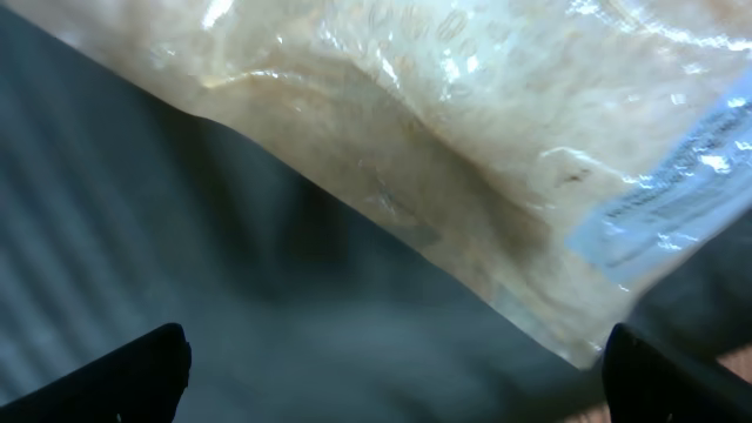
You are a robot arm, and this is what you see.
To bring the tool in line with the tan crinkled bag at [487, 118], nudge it right.
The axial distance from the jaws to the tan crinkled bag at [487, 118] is 2.1 inches.
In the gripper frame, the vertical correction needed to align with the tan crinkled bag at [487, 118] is 1.8 inches up.
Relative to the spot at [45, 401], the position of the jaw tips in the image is higher.
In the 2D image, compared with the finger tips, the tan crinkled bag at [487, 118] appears higher.
